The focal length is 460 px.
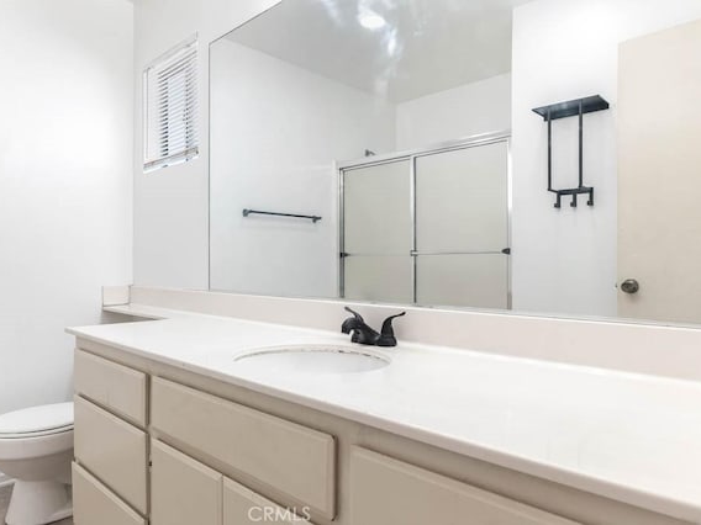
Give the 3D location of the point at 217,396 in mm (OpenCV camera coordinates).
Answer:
(-299, 302, 1035)

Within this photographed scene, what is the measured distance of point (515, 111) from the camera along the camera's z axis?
1.33m

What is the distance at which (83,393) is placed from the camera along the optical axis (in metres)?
1.58

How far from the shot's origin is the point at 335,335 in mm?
1490

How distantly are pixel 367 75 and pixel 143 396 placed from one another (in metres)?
1.41

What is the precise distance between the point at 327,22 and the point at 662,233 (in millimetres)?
1476

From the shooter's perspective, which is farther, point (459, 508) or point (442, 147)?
point (442, 147)

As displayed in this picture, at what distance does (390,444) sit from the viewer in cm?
71

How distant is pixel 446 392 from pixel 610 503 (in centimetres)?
34

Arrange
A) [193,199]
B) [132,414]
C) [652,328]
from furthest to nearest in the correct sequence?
[193,199], [132,414], [652,328]

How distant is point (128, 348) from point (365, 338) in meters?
0.68

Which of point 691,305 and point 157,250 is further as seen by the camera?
point 157,250

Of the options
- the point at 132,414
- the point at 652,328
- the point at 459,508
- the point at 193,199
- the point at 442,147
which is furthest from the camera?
the point at 193,199

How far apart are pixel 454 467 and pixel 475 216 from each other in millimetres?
975

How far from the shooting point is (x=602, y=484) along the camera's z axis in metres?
0.48

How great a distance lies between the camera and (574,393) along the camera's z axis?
2.68ft

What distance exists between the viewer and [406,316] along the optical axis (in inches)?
53.0

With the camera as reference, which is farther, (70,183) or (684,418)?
(70,183)

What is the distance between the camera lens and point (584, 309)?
42.8 inches

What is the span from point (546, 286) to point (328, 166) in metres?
1.06

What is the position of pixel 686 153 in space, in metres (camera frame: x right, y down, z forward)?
(0.75, -0.24, 0.99)

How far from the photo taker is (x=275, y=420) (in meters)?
0.87

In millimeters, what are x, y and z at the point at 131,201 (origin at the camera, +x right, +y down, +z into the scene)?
(-1282, -358, 2699)
